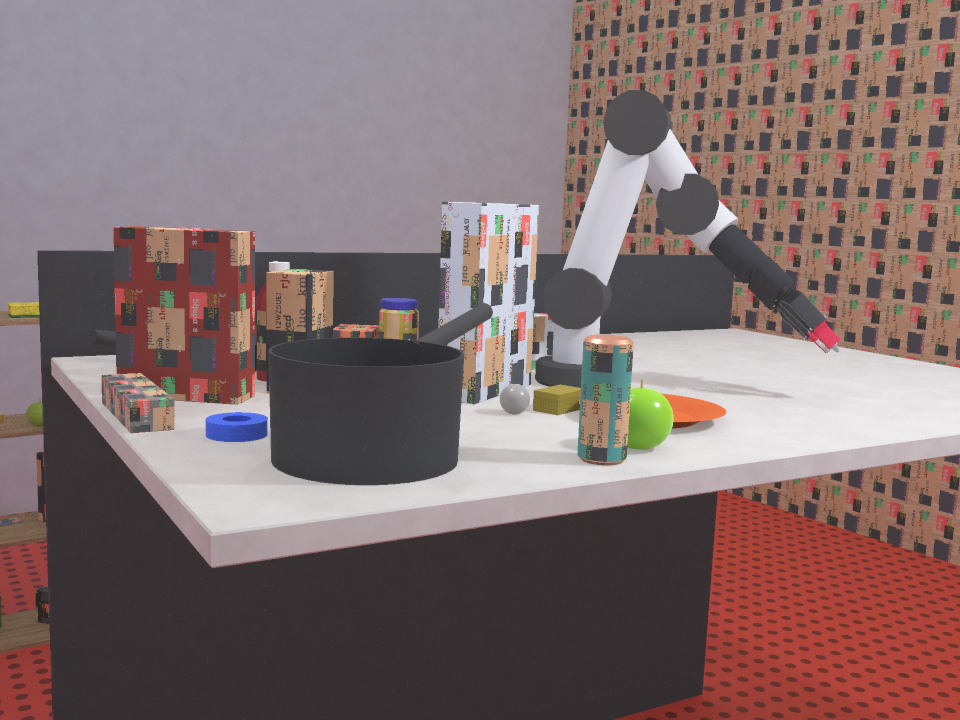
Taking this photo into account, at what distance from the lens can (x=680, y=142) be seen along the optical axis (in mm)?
4428

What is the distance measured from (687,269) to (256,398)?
124.3cm

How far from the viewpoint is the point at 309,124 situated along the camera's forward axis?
4182 millimetres

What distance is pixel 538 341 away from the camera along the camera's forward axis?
1.652 metres

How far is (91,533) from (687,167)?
115.0cm

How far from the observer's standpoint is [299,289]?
1.343m

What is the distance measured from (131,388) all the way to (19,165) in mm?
2747

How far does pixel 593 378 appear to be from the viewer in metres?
1.047

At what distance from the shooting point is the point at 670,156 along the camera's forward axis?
145.7cm

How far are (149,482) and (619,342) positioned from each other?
49.7 cm

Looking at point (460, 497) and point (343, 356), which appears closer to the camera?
point (460, 497)

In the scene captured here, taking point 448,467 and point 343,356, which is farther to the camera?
point 343,356

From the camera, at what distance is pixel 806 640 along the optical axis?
286.2 cm

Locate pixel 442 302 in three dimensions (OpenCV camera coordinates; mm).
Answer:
(-51, -78, 1356)

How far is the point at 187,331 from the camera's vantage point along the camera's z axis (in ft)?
4.233

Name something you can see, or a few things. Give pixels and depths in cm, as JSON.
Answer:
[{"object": "can", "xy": [605, 399], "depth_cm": 104.5}]

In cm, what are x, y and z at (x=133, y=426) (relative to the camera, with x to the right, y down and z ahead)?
(-38.9, 7.5, 112.3)

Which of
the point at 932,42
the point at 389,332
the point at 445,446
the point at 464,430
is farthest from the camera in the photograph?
the point at 932,42
